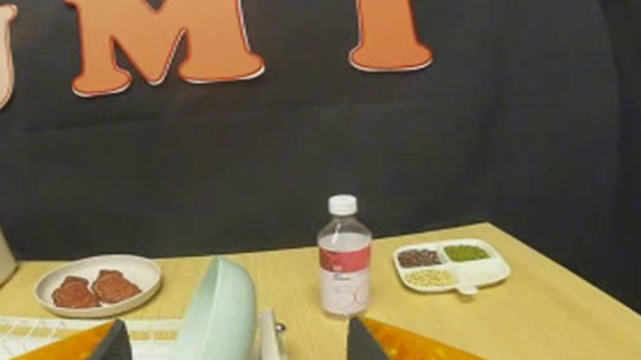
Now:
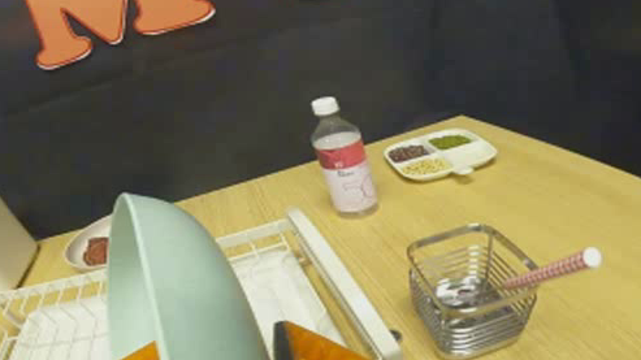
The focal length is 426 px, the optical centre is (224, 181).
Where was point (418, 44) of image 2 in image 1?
[465, 143]
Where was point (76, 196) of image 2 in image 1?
[71, 230]
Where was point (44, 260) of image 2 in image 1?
[15, 286]
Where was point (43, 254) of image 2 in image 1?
[17, 278]
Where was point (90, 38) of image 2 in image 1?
[131, 73]
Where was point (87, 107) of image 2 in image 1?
[108, 141]
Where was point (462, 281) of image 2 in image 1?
out of view
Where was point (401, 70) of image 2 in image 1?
[440, 167]
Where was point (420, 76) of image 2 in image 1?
[459, 176]
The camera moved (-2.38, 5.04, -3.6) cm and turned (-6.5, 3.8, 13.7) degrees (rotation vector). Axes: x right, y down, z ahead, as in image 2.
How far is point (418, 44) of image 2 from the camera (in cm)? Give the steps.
In image 1: (465, 143)
Lens distortion: too large to triangulate
Depth ≈ 71.9 cm
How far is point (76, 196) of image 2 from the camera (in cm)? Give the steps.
In image 1: (71, 230)
Lens distortion: too large to triangulate
Depth ≈ 79.8 cm
